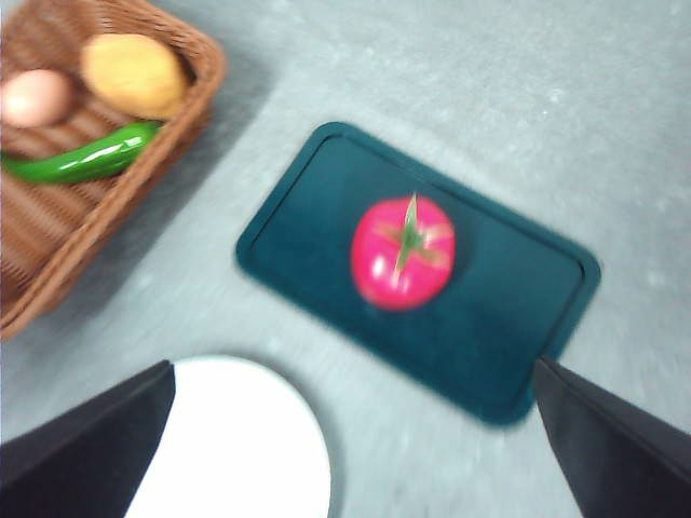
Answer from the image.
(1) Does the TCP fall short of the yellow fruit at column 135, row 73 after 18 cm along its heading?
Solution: yes
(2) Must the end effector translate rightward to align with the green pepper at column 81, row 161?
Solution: no
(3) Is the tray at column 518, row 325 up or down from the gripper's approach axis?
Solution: down
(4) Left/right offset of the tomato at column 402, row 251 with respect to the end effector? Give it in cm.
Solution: right 3.2 cm
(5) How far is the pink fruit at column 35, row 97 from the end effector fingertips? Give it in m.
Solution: about 0.413 m
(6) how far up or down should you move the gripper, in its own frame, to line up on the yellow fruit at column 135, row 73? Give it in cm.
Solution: up 6.8 cm
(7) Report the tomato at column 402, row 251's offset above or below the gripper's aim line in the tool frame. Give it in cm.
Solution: down 4.4 cm
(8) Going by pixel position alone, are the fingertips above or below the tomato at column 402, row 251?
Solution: below
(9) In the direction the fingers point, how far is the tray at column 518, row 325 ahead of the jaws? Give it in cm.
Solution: about 22.9 cm
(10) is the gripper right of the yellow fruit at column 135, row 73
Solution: yes
